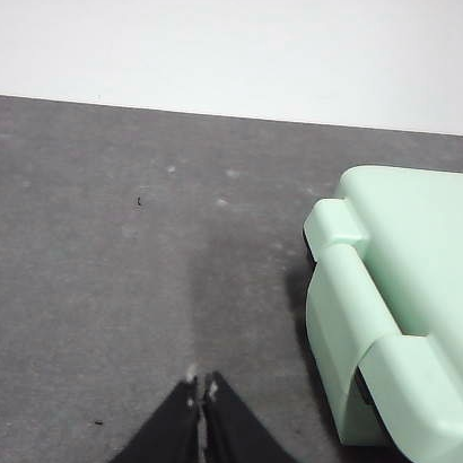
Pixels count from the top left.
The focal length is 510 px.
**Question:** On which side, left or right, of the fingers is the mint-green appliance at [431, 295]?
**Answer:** right

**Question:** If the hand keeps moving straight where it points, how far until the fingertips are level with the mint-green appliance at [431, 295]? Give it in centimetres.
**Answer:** 9.0

